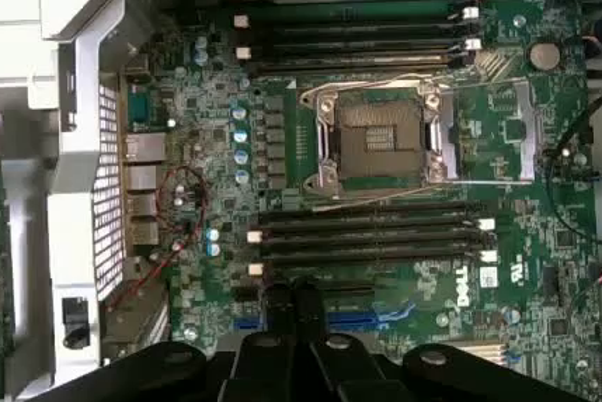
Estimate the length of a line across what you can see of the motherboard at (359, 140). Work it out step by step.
Real span ~ 21.4 cm
Edges: (356, 3), (365, 332)
Span in the image = sqrt((365 - 356)**2 + (332 - 3)**2) = 329 px
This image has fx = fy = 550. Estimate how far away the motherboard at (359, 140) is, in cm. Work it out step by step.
Depth = focal length * real span / span in the image = 550 * 21.4 / 329 = 35.8 cm
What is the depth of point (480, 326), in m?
0.361
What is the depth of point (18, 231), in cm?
37.3
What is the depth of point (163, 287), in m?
0.349
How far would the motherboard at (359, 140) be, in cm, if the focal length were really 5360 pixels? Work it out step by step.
Depth = focal length * real span / span in the image = 5360 * 21.4 / 329 = 348.6 cm
